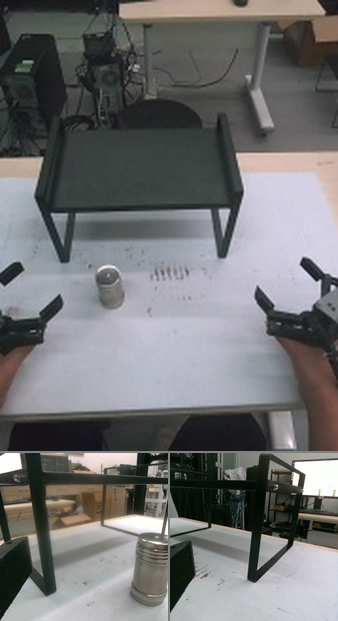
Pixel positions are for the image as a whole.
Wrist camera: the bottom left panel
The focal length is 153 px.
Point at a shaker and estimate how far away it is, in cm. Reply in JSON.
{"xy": [152, 568], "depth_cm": 16.3}
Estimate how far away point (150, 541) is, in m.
0.159
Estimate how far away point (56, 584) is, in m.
0.218
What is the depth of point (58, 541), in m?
0.378
